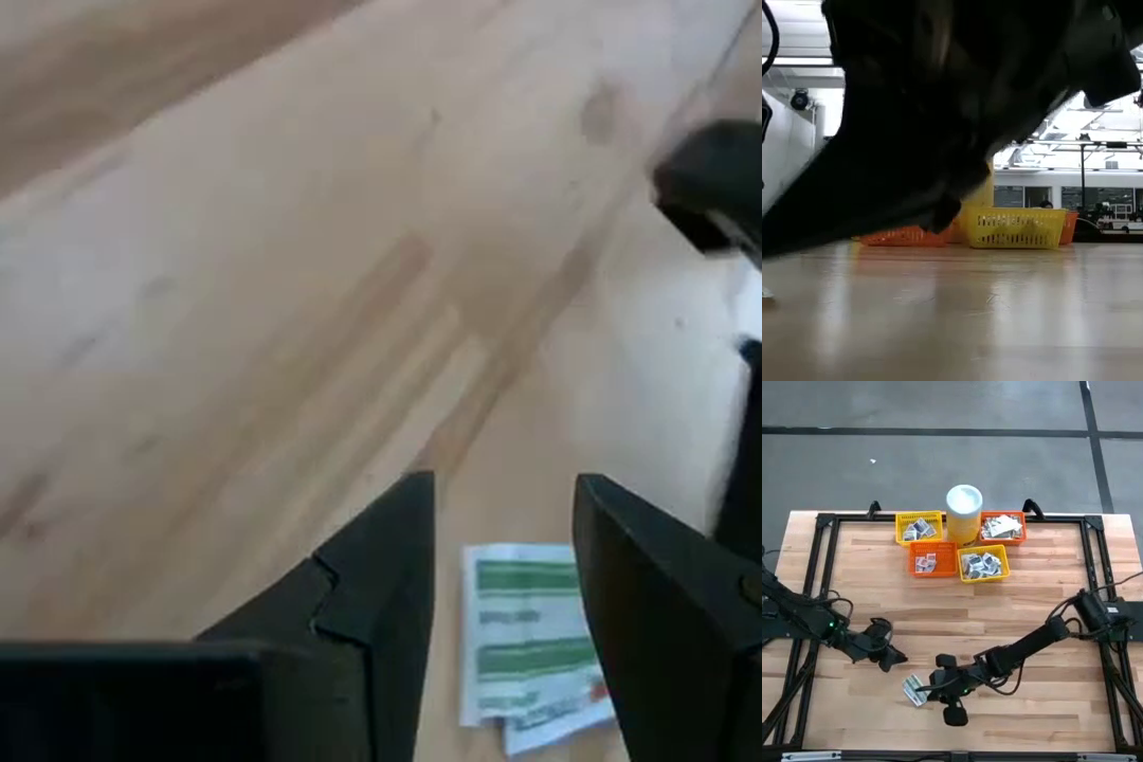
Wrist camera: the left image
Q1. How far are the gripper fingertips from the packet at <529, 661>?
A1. 8.6 cm

